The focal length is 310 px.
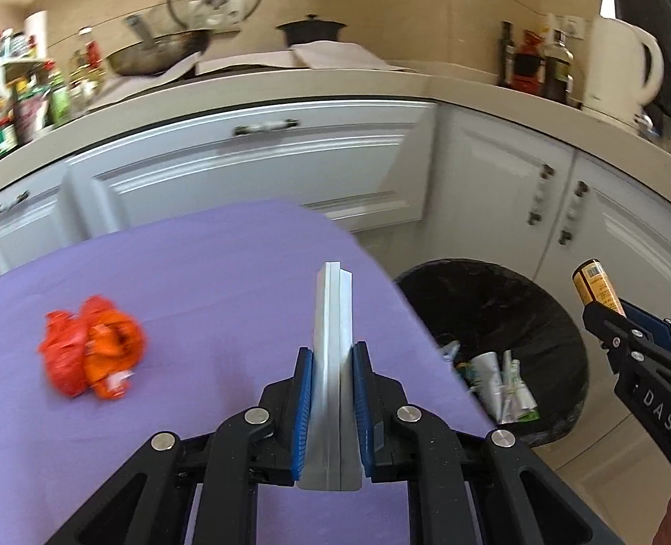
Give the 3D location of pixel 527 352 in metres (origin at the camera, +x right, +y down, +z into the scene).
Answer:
(0.257, 0.105, 0.343)

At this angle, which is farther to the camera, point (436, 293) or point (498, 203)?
point (498, 203)

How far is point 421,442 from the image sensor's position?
0.063 meters

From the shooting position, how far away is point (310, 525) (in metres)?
0.107

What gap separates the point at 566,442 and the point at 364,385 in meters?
0.695

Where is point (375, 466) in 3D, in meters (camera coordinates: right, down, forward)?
(0.010, 0.046, 0.062)

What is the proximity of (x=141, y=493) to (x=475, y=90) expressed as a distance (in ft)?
2.245

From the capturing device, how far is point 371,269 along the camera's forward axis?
10.50 inches

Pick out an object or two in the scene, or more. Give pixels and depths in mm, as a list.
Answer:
- purple cloth (187, 294): 238 mm
- flat white strip (333, 345): 114 mm

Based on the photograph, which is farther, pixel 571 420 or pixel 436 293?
pixel 436 293

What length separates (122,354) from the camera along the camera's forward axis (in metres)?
0.159

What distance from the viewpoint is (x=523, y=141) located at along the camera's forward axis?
449 millimetres

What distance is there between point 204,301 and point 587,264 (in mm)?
284

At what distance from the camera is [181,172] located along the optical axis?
1.586 feet

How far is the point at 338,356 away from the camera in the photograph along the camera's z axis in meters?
0.112

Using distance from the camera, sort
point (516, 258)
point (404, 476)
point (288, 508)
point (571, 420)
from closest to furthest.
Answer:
point (404, 476), point (288, 508), point (571, 420), point (516, 258)

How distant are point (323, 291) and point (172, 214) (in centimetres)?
50.4

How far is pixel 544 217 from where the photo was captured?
0.456 m
